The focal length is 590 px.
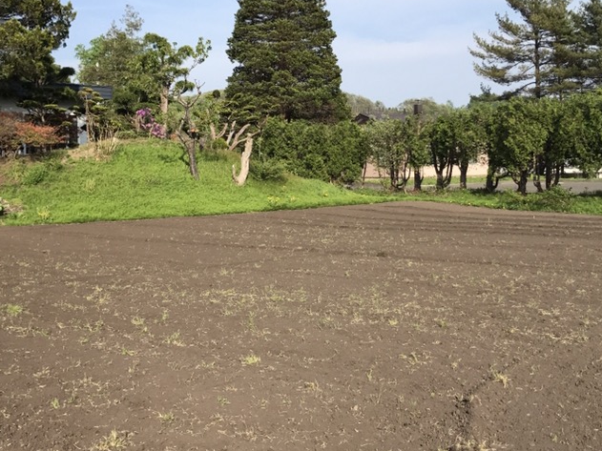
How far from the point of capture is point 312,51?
108 ft

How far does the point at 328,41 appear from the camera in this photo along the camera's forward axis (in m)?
33.2

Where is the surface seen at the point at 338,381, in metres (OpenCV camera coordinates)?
(0.24, 1.01, 3.86)

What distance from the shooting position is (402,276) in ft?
23.7

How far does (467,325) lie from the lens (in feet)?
16.6

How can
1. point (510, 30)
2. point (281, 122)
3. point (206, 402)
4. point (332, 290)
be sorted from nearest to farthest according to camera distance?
point (206, 402)
point (332, 290)
point (281, 122)
point (510, 30)

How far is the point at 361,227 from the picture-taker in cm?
1194

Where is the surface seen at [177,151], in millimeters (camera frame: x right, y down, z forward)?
(-3966, -2428, 19223)

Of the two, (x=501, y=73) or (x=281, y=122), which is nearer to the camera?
(x=281, y=122)

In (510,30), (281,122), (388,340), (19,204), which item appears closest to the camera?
(388,340)

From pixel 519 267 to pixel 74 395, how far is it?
5800 millimetres

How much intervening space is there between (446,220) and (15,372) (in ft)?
33.6

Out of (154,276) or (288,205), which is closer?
(154,276)

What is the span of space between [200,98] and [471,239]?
1239 centimetres

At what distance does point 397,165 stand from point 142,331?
17.6 meters

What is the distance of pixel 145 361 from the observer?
13.9 ft

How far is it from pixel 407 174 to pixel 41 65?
12760 mm

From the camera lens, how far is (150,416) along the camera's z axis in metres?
3.39

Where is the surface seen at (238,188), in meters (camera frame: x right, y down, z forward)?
(-1.77, -1.09, 17.05)

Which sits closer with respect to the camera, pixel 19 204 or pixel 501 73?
pixel 19 204

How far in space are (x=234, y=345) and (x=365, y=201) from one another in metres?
13.4

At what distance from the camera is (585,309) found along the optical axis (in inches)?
218

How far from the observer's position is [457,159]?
800 inches
